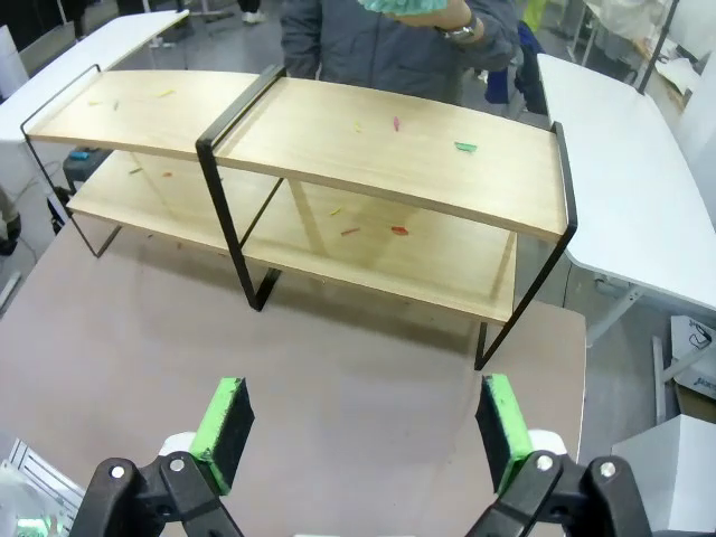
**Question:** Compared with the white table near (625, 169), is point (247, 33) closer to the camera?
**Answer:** No.

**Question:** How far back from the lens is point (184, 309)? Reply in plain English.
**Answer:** The distance from the camera to point (184, 309) comes out to 70 centimeters.

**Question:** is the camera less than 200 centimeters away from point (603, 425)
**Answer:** Yes.

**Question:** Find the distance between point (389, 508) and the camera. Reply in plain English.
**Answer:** The estimated depth of point (389, 508) from the camera is 52 centimeters.

